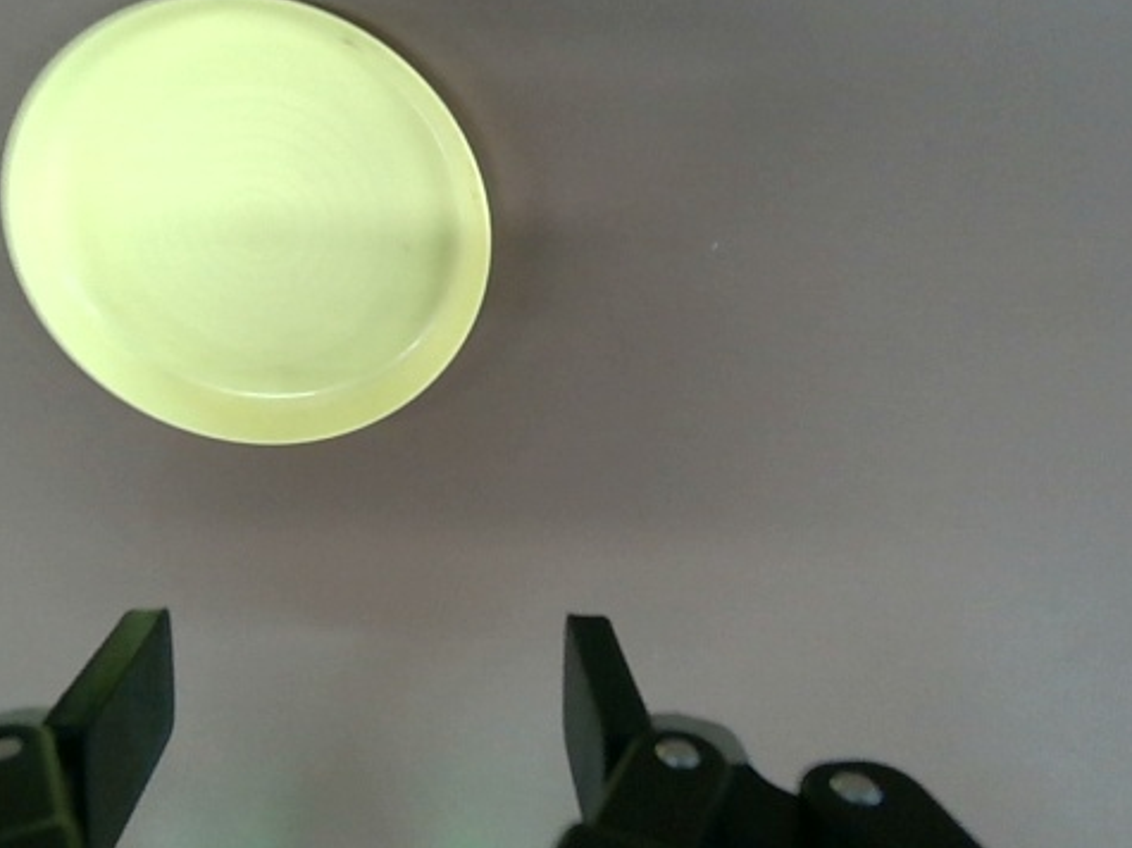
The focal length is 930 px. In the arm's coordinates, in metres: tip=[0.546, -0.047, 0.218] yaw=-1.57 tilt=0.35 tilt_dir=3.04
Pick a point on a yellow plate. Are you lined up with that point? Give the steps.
Yellow plate: at (246, 201)
Spot straight below the gripper: (420, 220)
Error right in the image: about -0.069 m
Error up in the image: about 0.006 m
Image right, in the arm's axes = (cos(yaw), sin(yaw)) = (cos(-1.57), sin(-1.57)) = (0.001, -1.000)
Image up, in the arm's axes = (-sin(yaw), cos(yaw)) = (1.000, 0.001)
Move = error right * image right + error up * image up = -0.069 * (0.001, -1.000) + 0.006 * (1.000, 0.001) = (0.006, 0.069) m
Goal = tip + move = (0.546, -0.047) + (0.006, 0.069) = (0.552, 0.022) m
Length of the move = sqrt(0.006^2 + 0.069^2) = 0.069 m
Lined up (within 0.02 m)? 0.069 >= 0.02, so no
